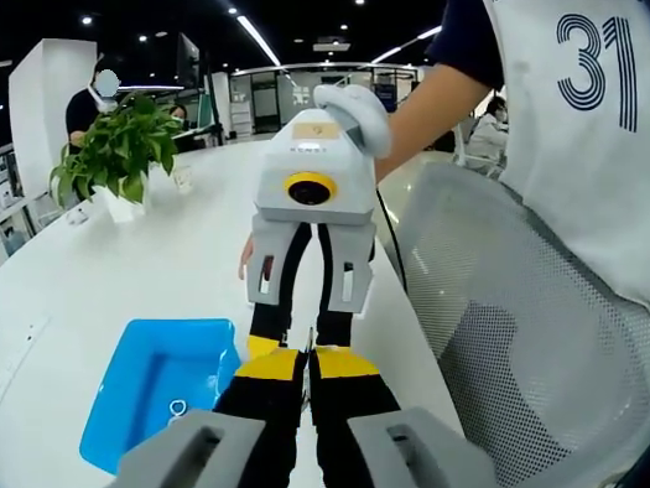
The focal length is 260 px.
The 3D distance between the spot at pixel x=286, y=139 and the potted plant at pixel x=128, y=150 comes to 49.7 centimetres.
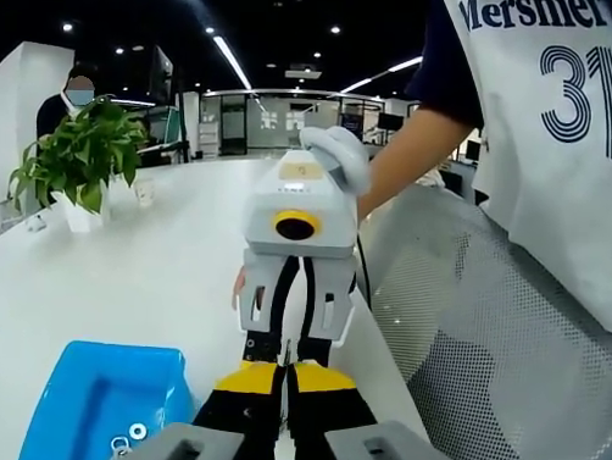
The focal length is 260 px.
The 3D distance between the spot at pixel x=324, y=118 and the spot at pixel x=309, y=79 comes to 102.6 centimetres.
